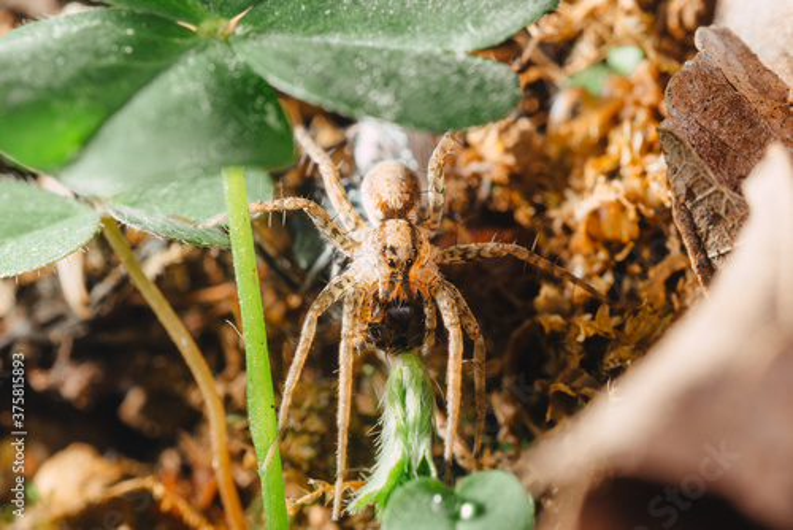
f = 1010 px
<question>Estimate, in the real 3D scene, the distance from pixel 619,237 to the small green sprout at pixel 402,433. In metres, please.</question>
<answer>0.025</answer>
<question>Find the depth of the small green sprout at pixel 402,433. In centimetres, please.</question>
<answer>6.4</answer>
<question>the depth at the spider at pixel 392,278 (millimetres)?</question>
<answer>71</answer>
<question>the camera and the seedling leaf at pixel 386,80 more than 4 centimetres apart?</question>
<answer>Yep.</answer>
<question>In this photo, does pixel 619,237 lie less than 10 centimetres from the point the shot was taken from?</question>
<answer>Yep.</answer>
